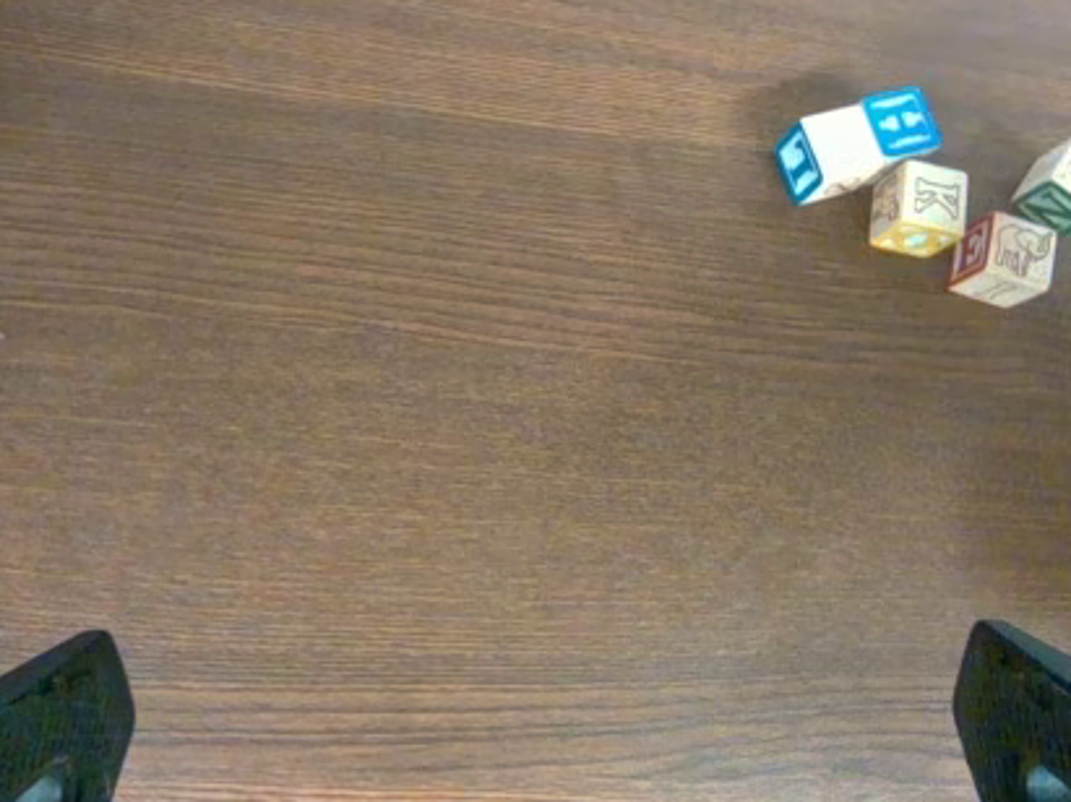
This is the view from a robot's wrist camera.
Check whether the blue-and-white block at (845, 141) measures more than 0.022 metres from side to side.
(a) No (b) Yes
(b)
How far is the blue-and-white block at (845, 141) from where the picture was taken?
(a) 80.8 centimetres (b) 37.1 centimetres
(b)
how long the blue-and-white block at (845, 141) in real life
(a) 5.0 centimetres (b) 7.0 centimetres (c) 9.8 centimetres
(b)
